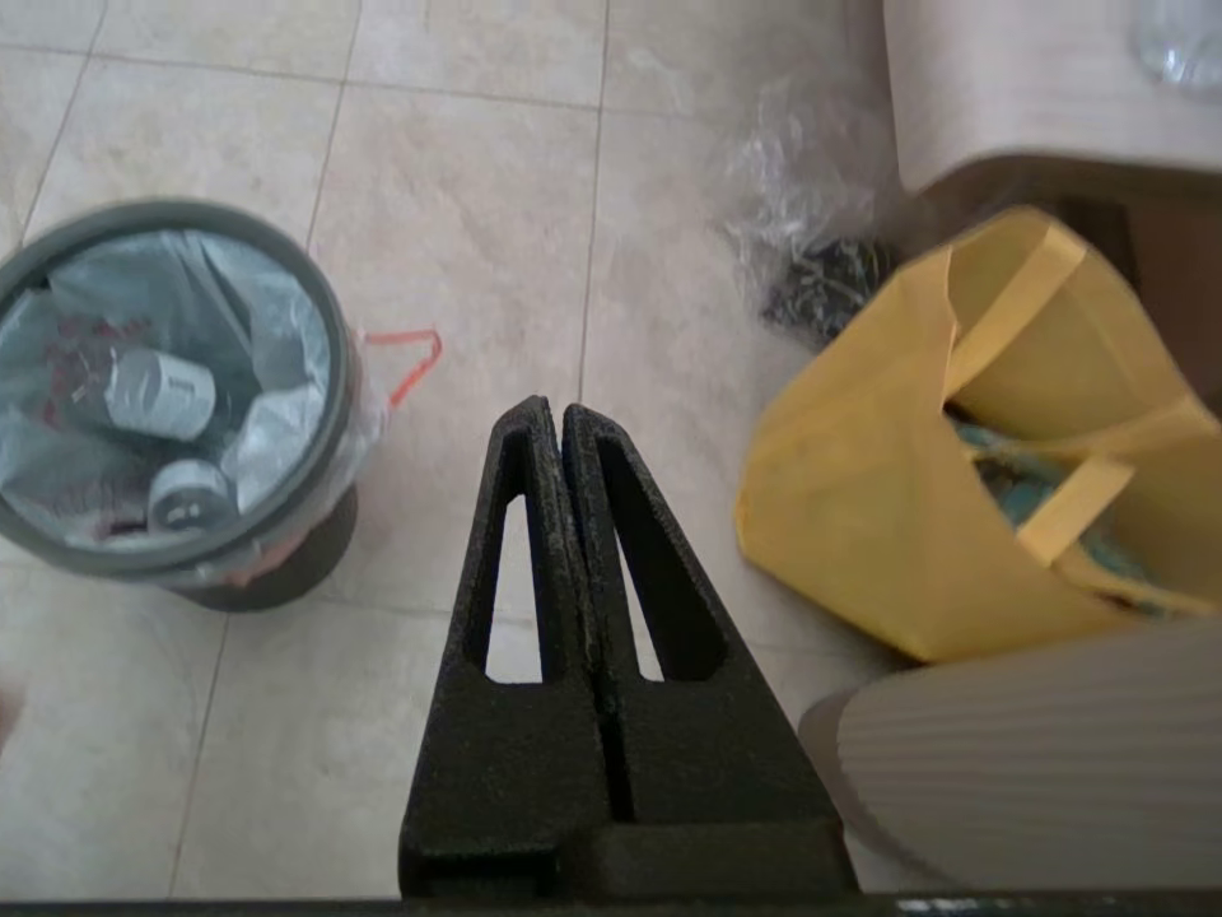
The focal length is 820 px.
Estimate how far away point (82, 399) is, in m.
0.611
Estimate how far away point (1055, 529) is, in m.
0.454
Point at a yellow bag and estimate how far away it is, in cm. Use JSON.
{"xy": [1003, 329], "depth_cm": 53.8}
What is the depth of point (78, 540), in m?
0.502
